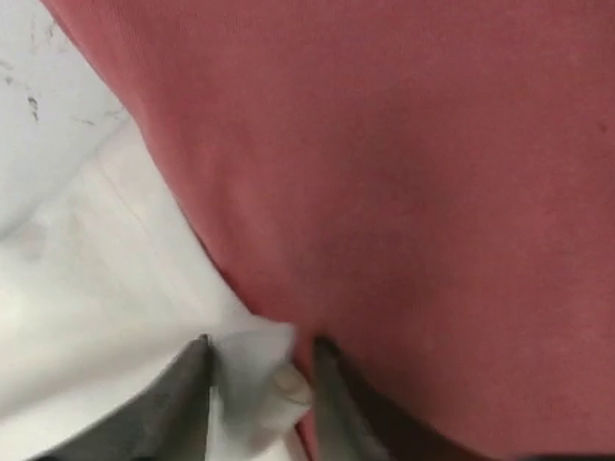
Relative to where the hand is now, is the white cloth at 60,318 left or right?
left
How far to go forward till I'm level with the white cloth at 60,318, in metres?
approx. 0.052 m
